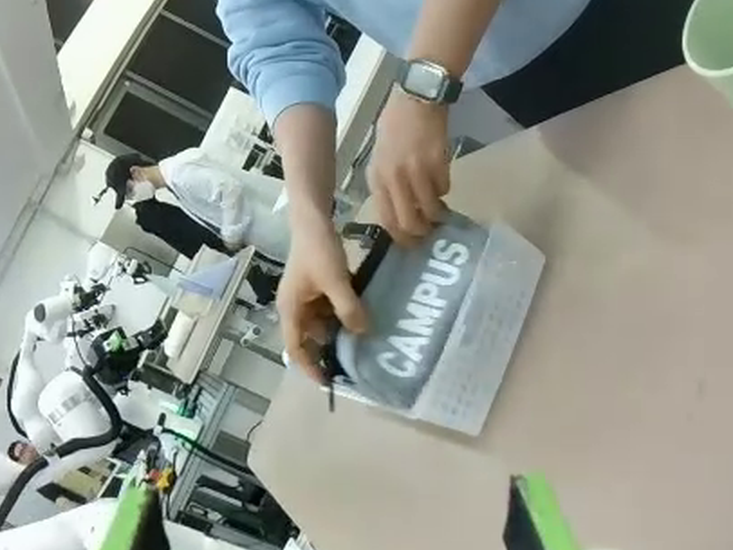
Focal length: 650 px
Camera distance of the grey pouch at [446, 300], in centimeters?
Depth: 59.8 centimeters.

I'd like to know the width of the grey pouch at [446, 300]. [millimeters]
It's about 160 millimeters across.

